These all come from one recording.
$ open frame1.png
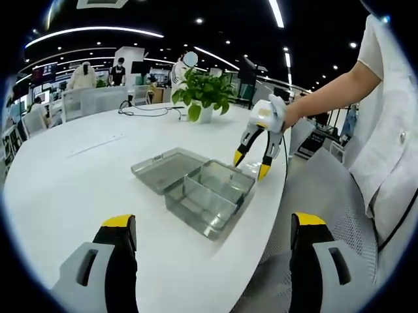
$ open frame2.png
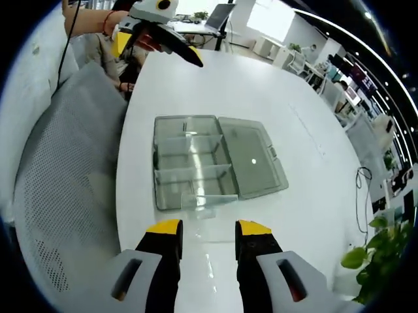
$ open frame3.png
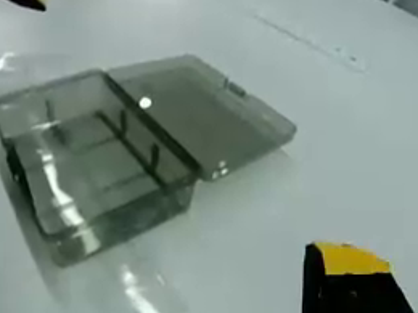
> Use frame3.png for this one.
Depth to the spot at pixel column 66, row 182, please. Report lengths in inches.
10.3 in
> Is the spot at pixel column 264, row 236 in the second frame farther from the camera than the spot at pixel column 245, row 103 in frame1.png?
No
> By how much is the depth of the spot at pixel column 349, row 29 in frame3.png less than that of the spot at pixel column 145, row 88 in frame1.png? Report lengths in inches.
73.5 in
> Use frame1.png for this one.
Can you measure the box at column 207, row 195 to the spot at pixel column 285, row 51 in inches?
189.7 in
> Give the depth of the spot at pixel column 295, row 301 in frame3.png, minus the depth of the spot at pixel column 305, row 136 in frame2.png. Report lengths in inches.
-6.4 in
